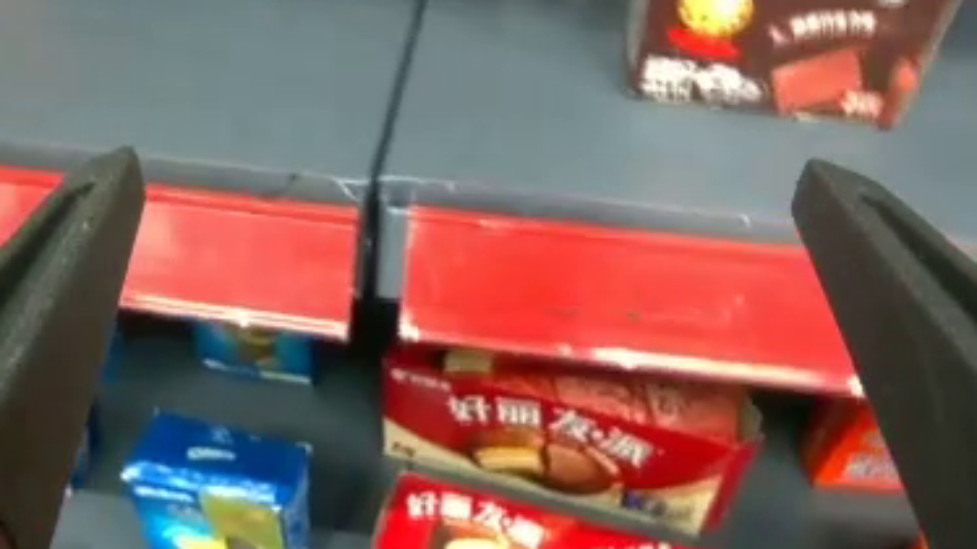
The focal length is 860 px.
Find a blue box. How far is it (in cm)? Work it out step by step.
Position in the image: (252, 351)
Edge pixels: (196, 343), (313, 360)
Apparent size = √((313 - 196)² + (360 - 343)²) = 118 px
Physical size ≈ 9.8 cm
Distance = focal length · physical size / apparent size = 860 · 9.8 / 118 = 71.4 cm
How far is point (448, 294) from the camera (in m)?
0.26
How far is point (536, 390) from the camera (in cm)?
56.2
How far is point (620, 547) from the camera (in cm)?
46.6
